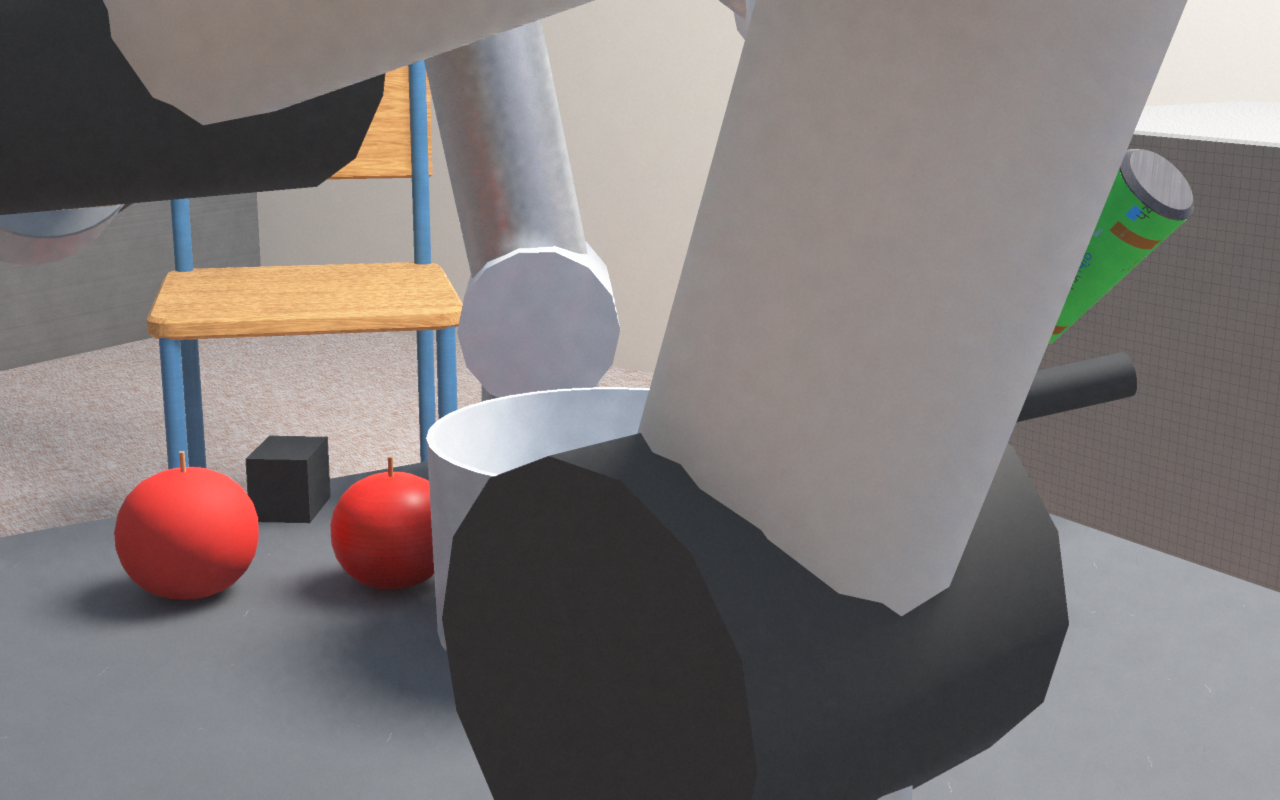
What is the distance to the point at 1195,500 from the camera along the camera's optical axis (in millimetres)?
1768

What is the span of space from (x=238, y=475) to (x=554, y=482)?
2.770 metres

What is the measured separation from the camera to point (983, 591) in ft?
1.133

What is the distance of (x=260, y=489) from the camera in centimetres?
88.4

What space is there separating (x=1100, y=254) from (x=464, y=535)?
0.657 m

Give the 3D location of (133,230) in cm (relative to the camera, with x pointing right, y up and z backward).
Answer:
(-131.6, 44.0, -407.5)

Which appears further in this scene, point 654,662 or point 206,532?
point 206,532

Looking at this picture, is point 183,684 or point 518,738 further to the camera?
point 183,684

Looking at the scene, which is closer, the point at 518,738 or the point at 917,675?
the point at 917,675

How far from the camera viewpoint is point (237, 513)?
0.761 metres

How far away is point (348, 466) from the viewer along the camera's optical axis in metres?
3.051

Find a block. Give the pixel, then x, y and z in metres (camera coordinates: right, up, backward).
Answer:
(289, 478), at (-0.197, -0.044, -0.882)

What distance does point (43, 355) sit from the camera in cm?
389.5

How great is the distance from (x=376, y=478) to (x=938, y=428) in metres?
0.518

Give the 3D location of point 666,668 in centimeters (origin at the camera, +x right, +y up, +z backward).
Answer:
(0.5, -5.3, -31.0)

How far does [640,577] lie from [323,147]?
0.537ft

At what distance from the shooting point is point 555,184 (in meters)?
0.902

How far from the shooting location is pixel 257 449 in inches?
35.37
